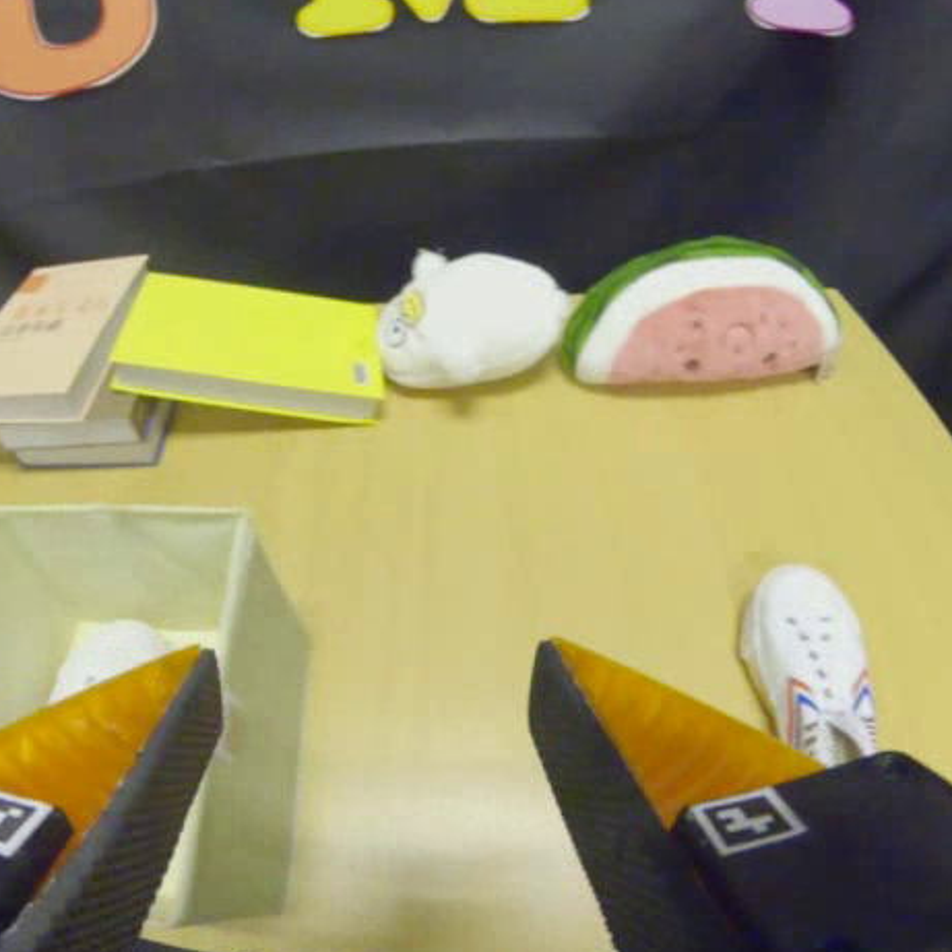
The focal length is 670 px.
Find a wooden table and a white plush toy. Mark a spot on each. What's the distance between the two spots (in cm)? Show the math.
Wooden table: at (467, 535), depth ≈ 51.3 cm
White plush toy: at (473, 319), depth ≈ 60.7 cm
Gap across the image ≈ 20.7 cm
Depth gap = 60.7 - 51.3 = 9.4 cm
Distance = sqrt(gap across the image^2 + depth gap^2) = sqrt(20.7^2 + 9.4^2) = 22.7 cm
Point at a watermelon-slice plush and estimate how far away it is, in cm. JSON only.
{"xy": [705, 316], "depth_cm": 57.9}
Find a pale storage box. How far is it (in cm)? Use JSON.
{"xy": [250, 597], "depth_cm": 33.0}
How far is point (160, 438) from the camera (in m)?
0.62
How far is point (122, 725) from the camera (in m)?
0.11
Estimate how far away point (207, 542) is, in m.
0.38
